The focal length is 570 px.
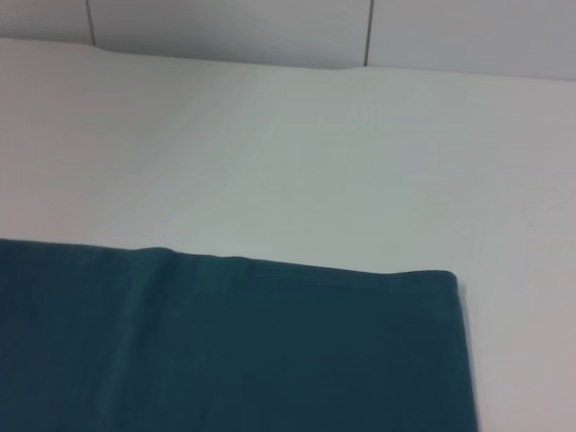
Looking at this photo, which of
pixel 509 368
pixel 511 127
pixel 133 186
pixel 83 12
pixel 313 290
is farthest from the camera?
pixel 83 12

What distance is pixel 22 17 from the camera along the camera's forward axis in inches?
33.39

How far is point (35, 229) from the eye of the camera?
47.7 centimetres

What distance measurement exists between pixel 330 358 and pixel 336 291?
65 mm

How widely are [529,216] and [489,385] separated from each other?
0.679 ft

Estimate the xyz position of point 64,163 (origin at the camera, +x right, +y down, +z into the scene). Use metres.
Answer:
(-0.220, -0.052, 0.566)

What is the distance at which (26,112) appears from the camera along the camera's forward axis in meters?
0.660

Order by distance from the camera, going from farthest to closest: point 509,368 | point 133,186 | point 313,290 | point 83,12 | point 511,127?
point 83,12, point 511,127, point 133,186, point 313,290, point 509,368

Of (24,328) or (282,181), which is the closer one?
(24,328)

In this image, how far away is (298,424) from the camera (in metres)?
0.326

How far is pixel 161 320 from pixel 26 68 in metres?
0.530

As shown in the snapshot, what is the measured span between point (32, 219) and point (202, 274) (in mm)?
167

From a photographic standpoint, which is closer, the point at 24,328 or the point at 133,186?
the point at 24,328

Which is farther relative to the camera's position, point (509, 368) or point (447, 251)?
point (447, 251)

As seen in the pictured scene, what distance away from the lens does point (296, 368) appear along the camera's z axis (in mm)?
359

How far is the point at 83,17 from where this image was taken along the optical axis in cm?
83.3

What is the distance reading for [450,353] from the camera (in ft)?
1.220

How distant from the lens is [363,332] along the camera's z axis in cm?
38.7

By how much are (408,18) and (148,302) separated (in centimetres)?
54.4

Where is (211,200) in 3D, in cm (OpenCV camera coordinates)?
(-7.0, -1.5, 51.9)

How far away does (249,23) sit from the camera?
797mm

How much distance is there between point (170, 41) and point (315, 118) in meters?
0.295

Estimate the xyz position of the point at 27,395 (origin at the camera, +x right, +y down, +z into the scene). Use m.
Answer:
(-0.154, 0.106, 0.339)
